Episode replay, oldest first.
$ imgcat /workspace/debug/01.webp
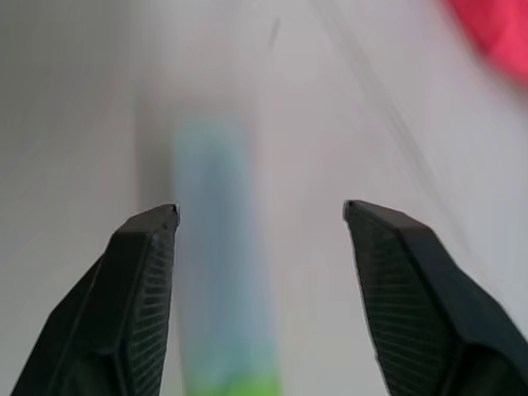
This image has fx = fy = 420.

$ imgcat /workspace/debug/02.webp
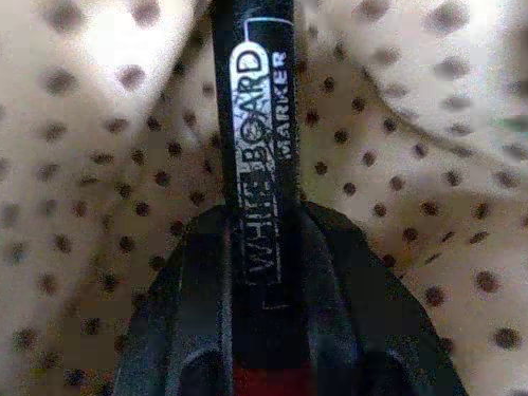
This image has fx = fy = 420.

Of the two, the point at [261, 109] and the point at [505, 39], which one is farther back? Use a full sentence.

Between the point at [261, 109] and the point at [505, 39], the more distant from the lens is the point at [261, 109].

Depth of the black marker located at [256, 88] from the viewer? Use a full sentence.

In this image, the depth of the black marker located at [256, 88] is roughly 8.2 cm.

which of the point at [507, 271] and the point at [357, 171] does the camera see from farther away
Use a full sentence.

Comparing how far the point at [507, 271] and the point at [357, 171] are from the camera, the farther is the point at [357, 171].

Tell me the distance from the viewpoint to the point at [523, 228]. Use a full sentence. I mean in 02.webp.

The camera is separated from the point at [523, 228] by 9.1 cm.

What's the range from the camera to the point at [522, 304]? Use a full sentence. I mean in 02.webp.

Seen from the camera, the point at [522, 304] lies at a depth of 8.4 cm.

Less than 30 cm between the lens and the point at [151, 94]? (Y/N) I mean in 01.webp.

Y

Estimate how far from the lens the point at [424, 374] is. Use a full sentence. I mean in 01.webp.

Measured from the camera, the point at [424, 374] is 6.6 cm away.

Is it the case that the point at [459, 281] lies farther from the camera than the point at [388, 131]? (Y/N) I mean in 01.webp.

N

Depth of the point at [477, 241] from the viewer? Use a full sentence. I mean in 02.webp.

The distance from the camera to the point at [477, 241] comes out to 9.7 cm.

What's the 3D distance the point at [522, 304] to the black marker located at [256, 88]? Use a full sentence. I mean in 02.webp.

Between the point at [522, 304] and the black marker located at [256, 88], the distance is 6.7 cm.

